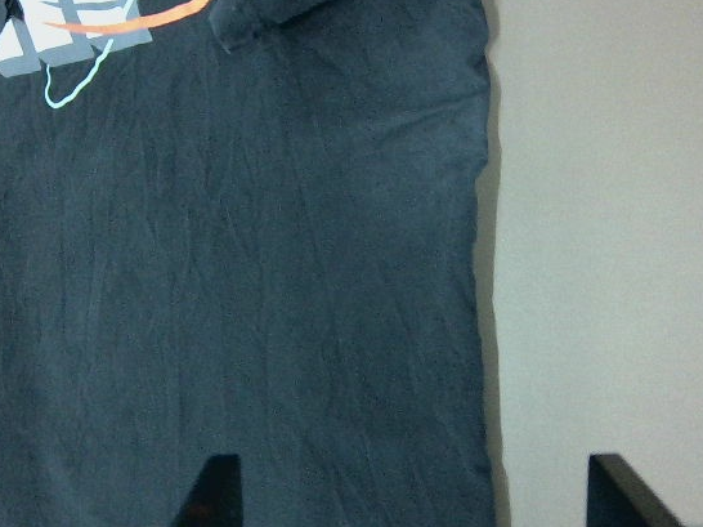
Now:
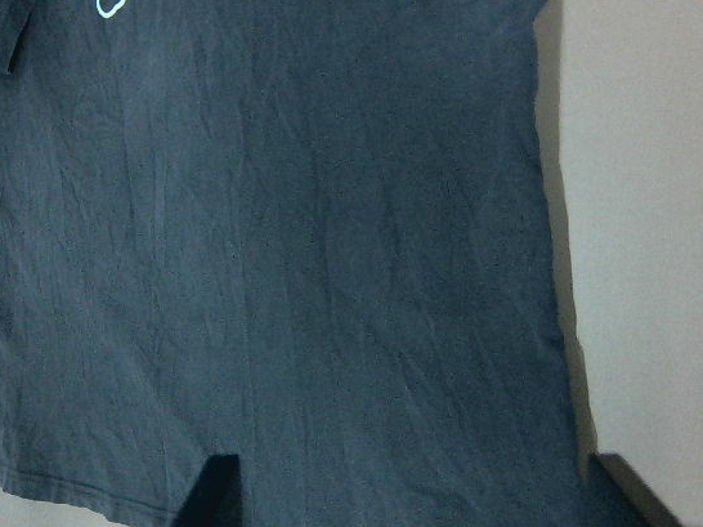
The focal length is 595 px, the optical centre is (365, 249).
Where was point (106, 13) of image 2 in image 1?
[54, 103]
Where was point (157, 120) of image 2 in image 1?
[101, 213]
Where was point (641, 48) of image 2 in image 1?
[564, 215]
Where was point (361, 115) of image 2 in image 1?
[310, 238]
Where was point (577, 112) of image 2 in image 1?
[508, 263]
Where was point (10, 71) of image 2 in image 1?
out of view
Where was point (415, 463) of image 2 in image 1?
out of view
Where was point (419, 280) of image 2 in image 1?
[357, 400]
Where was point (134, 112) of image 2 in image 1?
[76, 202]
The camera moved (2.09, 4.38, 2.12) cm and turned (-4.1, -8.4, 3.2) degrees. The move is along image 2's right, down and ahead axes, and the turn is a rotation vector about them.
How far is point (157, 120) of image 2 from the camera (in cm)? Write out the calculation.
Same point in image 1: (101, 213)
Lens distortion: small
With the camera's turn undone = (101, 213) rotated by (4.1, 8.4, -3.2) degrees = (196, 185)
Parallax in y = 185 - 120 = 65 px
Pixels from centre = 185 - 249 = -64 px
Depth = (focal length × move down - pixels from centre × move ahead) / parallax = (595 × 4.38 - (-64) × 2.12) / 65 = (2606.1 - (-135.68)) / 65 = 2741.78 / 65 = 42.2 cm
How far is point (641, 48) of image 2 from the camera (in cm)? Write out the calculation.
Same point in image 1: (564, 215)
Lens distortion: small
With the camera's turn undone = (564, 215) rotated by (4.1, 8.4, -3.2) degrees = (665, 154)
Parallax in y = 154 - 48 = 106 px
Pixels from centre = 154 - 249 = -95 px
Depth = (focal length × move down - pixels from centre × move ahead) / parallax = (595 × 4.38 - (-95) × 2.12) / 106 = (2606.1 - (-201.4)) / 106 = 2807.5 / 106 = 26.5 cm
